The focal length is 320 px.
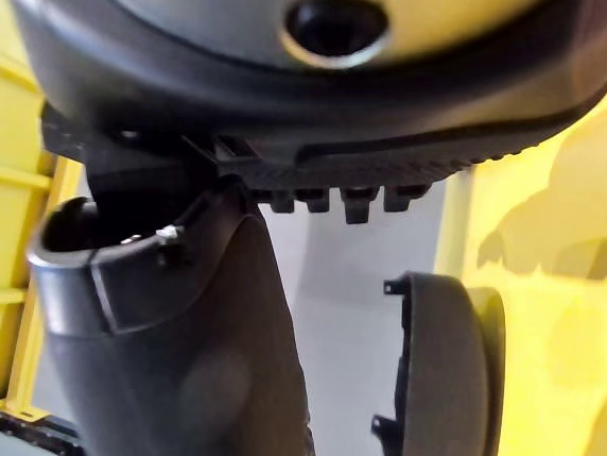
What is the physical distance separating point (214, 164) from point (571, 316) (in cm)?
11.1

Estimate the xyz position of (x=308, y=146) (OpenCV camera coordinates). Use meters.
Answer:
(0.001, -0.016, 0.062)

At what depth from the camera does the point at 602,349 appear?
0.265 ft

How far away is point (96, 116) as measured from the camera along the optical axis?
6.1cm

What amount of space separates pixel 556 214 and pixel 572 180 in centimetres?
1.2

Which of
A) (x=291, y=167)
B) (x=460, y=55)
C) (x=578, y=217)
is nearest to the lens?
(x=460, y=55)

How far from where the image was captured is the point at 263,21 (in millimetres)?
45

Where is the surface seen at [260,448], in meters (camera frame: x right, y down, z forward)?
(-0.009, 0.047, 0.066)

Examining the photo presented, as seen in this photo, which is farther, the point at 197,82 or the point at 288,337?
the point at 288,337

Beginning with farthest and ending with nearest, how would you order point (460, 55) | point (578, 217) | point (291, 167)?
point (578, 217), point (291, 167), point (460, 55)

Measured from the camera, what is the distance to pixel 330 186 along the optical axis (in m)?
0.081

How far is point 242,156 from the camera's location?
0.068 metres

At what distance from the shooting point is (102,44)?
5.1cm

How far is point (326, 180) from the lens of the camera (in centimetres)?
7.8

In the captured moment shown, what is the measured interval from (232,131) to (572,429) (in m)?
0.115

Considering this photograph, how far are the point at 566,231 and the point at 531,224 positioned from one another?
2.4 centimetres

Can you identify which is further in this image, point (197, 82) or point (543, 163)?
point (543, 163)

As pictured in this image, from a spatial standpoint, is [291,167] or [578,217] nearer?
[291,167]

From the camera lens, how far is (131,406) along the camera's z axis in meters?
0.054

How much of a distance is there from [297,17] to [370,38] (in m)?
0.011

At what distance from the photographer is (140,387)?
5.3cm

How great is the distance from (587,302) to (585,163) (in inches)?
1.83

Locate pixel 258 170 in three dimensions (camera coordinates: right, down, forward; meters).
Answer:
(-0.010, -0.013, 0.074)
